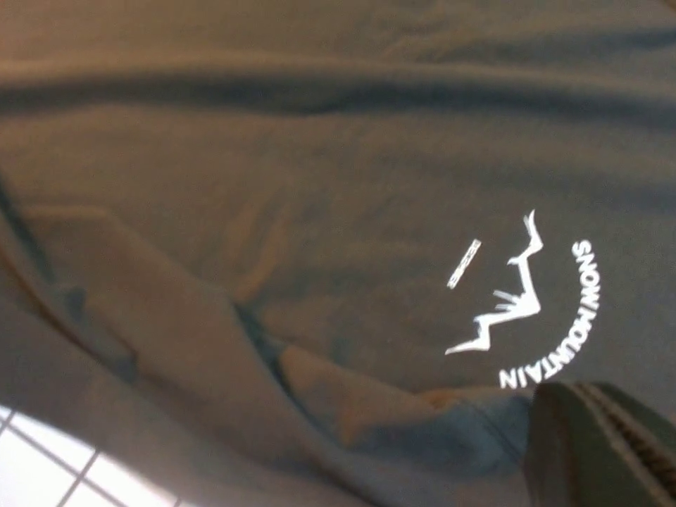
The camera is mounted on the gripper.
Camera-to-pixel (321, 165) range in meters? Leave out the unit.
0.36
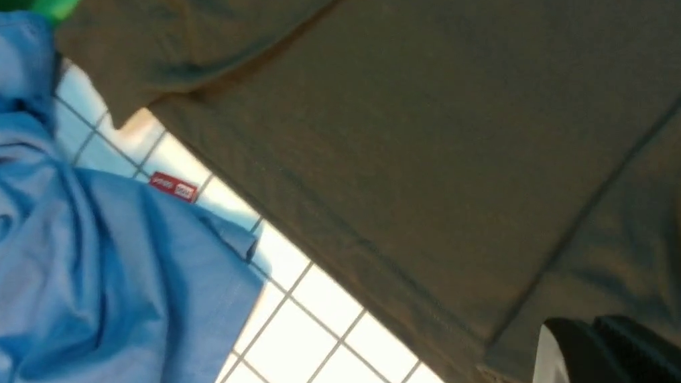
Camera-to-pixel (535, 305) range in meters? Leave out the unit.
0.30
